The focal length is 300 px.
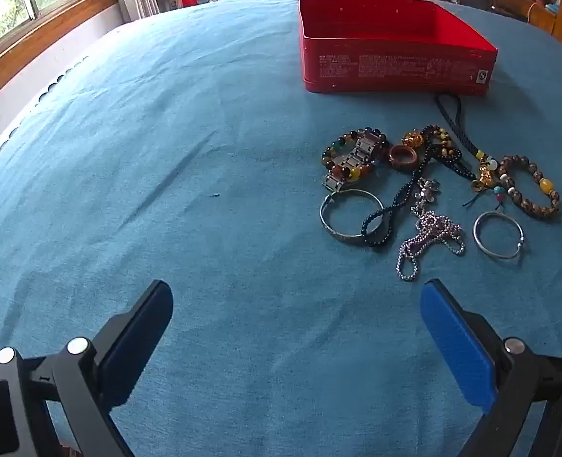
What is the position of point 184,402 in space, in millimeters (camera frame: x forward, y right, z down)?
(175, -68, 121)

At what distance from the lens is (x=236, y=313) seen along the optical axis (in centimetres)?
20.5

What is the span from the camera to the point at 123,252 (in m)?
0.24

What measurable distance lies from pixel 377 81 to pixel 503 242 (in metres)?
0.23

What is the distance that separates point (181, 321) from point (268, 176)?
14.8 centimetres

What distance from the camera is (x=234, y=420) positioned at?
0.17 metres

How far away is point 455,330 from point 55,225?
0.36m

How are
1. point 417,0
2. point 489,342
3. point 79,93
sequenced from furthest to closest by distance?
1. point 79,93
2. point 417,0
3. point 489,342

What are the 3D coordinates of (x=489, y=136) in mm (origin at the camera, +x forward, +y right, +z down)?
(275, 242, -102)

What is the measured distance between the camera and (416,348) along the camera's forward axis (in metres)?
0.18

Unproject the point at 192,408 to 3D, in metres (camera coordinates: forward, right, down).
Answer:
(0.172, -0.061, 0.123)

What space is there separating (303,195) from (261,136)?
92 mm

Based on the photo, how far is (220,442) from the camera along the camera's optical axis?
0.16 metres

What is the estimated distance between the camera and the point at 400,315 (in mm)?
192

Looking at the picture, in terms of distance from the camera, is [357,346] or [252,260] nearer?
[357,346]

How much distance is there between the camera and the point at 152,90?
394mm

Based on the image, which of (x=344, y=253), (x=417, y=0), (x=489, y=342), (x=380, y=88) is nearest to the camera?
(x=489, y=342)

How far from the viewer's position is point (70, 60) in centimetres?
113.6

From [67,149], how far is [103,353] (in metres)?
0.40

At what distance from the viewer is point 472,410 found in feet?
0.47

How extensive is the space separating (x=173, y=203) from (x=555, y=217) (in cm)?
38.2

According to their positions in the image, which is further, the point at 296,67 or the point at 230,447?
the point at 296,67

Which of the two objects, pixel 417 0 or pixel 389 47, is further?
pixel 417 0
